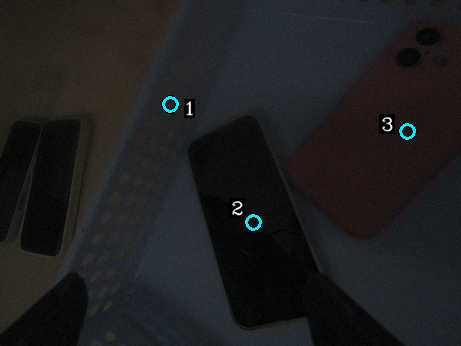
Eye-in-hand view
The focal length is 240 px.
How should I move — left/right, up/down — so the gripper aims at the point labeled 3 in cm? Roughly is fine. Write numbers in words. Right fifteen centimetres, up two centimetres
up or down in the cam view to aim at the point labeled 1 Up
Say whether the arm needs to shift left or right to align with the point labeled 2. Right
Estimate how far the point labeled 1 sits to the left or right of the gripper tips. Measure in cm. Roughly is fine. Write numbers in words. Left two centimetres
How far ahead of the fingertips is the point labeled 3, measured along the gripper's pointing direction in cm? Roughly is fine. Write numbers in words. Ten centimetres
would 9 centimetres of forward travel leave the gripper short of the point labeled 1 Yes
